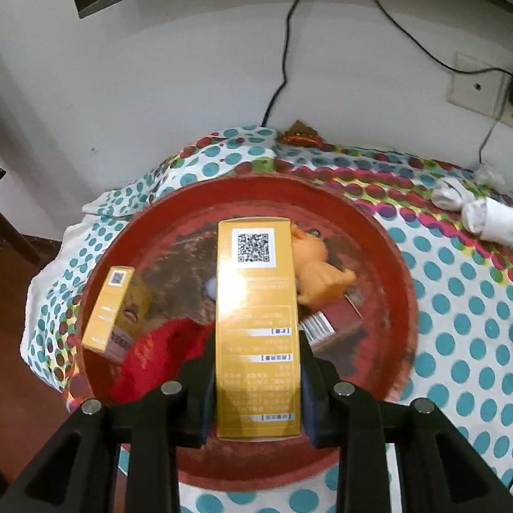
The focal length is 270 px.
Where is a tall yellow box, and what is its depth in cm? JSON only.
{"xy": [257, 359], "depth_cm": 8.9}
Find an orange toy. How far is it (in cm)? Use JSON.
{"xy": [323, 283], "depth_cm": 21.2}
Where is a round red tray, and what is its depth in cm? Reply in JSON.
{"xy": [170, 242], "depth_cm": 31.6}
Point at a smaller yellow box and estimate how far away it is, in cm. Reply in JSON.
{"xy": [119, 313], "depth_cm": 21.4}
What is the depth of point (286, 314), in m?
0.095
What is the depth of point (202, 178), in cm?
35.8
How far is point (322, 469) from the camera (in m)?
0.139
